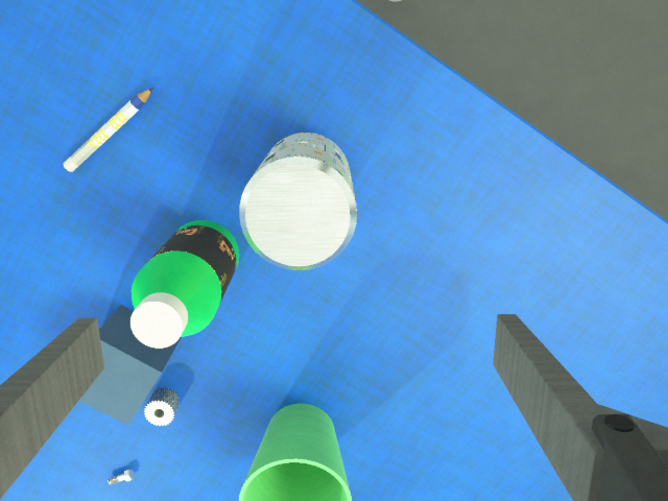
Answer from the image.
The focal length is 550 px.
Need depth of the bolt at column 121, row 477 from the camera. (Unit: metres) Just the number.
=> 0.498
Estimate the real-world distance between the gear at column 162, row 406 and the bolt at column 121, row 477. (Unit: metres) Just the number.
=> 0.098
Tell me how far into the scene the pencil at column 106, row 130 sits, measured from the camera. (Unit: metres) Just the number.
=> 0.398
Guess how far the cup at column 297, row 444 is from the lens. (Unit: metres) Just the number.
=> 0.416
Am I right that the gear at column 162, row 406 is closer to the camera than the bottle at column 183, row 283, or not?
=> Nope.
